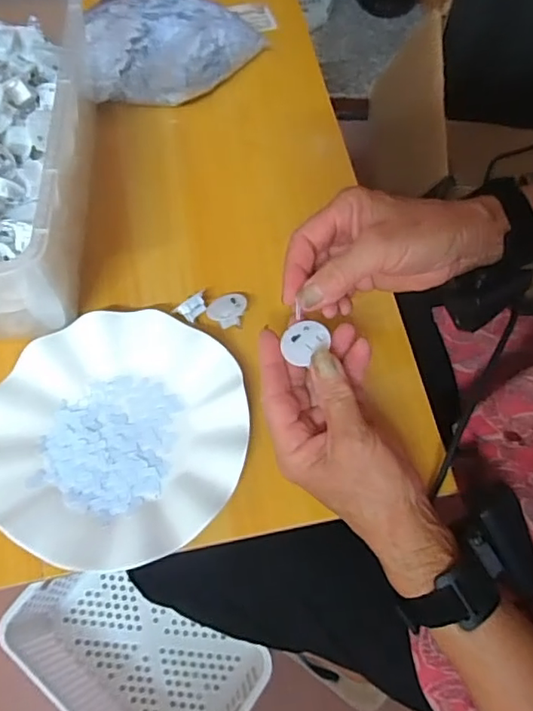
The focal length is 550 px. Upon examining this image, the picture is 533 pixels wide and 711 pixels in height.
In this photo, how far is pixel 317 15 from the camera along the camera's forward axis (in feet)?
3.989

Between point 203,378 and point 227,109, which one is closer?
point 203,378

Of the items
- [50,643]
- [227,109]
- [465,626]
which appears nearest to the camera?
[465,626]

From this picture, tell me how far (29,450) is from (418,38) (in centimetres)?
66.9

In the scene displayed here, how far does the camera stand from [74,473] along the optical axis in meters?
0.401

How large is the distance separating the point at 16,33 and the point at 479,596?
0.519 meters

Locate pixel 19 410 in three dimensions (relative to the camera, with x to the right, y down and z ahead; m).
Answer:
(-0.180, 0.040, 0.412)

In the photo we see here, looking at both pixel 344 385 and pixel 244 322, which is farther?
pixel 244 322

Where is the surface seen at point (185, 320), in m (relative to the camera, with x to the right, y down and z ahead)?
(-0.063, -0.028, 0.436)

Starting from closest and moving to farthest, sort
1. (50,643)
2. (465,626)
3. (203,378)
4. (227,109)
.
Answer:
(465,626) → (203,378) → (227,109) → (50,643)

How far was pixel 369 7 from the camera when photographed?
49.28 inches

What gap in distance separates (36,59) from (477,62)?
1.918 feet

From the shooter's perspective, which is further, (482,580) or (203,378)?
(203,378)

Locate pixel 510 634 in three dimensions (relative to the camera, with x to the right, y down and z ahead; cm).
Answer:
(14.4, 16.4, 32.7)

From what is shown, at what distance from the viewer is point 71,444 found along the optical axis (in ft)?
1.344

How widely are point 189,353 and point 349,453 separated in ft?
0.525

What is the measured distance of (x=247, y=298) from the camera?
464mm

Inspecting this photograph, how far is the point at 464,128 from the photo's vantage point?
0.794 m

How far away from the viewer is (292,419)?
351 mm

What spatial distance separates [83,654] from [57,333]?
591 mm

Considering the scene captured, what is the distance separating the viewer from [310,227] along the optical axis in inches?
14.24

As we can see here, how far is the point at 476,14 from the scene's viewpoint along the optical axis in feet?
2.234

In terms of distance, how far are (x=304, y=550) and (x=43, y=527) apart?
0.605 feet
